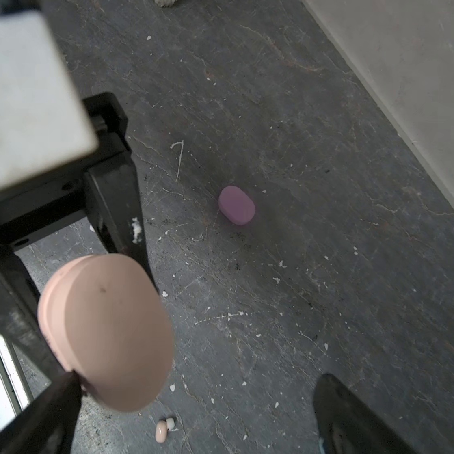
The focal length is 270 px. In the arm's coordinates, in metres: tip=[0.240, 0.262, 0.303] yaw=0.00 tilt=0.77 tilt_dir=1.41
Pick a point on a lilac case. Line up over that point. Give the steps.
Lilac case: pixel (237, 205)
Where the gripper would land: (171, 335)
Offset right in the picture ≈ 0.089 m
Offset up in the picture ≈ 0.171 m
Picture right, in the arm's axes = (cos(yaw), sin(yaw)) = (cos(0.00), sin(0.00)) = (1.000, 0.000)
Picture up, in the arm's axes = (-sin(yaw), cos(yaw)) = (0.000, 1.000)
Move = offset right × picture right + offset up × picture up = 0.089 × (1.000, 0.000) + 0.171 × (0.000, 1.000) = (0.089, 0.171) m
Goal = tip + move = (0.240, 0.262) + (0.089, 0.171) = (0.329, 0.433) m
Distance to move = √(0.089² + 0.171²) = 0.193 m
Lined up already (within 0.02 m)? 0.193 ≥ 0.02, so no
